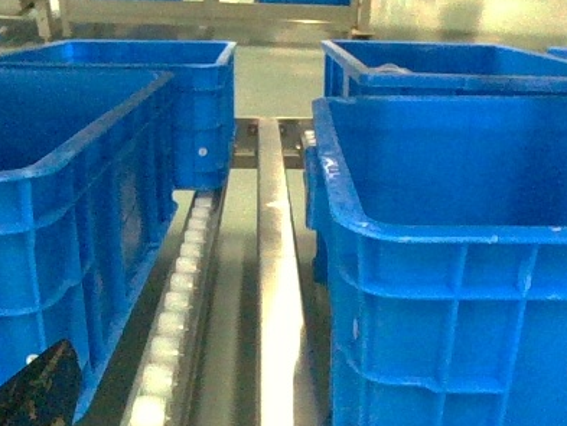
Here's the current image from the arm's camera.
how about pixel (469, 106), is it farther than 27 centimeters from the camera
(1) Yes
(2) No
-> 1
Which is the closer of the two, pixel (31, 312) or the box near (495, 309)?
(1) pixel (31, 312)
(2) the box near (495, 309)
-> 2
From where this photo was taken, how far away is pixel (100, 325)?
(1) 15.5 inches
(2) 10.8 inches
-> 1
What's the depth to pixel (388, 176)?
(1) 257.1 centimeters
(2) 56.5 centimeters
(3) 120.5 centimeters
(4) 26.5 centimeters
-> 2
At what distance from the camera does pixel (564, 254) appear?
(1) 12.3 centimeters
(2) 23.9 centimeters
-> 2
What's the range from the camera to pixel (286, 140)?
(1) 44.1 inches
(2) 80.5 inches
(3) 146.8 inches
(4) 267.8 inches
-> 1
